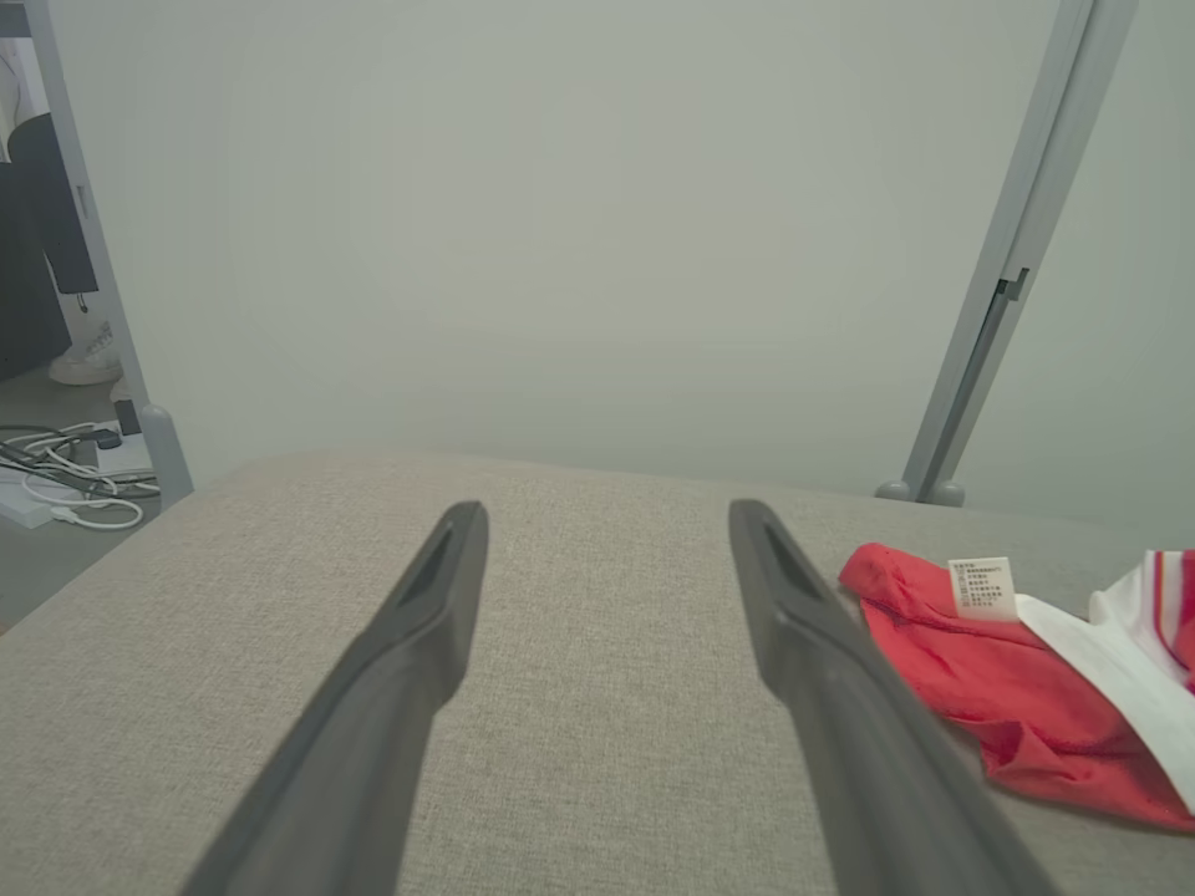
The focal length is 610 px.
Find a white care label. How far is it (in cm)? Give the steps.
Pixel: (984, 580)
Edge pixels: (979, 559), (987, 620)
Size in pixels = sqrt((987 - 979)^2 + (620 - 559)^2) = 62 px
Actual size: about 3.0 cm
Distance from the camera = focal length * actual size / size in pixels = 610 * 3.0 / 62 = 29.5 cm
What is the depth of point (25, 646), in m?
0.29
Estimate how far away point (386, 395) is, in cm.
75.5
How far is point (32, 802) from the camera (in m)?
0.21
